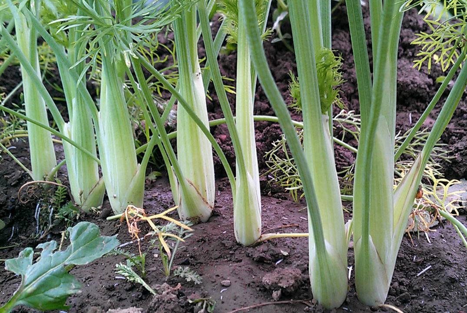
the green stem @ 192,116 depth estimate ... 64.1 centimetres.
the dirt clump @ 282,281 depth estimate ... 59.4 centimetres.
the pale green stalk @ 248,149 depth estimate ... 70.4 centimetres.
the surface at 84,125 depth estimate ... 81.7 centimetres.
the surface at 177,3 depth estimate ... 60.3 centimetres.
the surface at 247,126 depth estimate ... 70.8 centimetres.
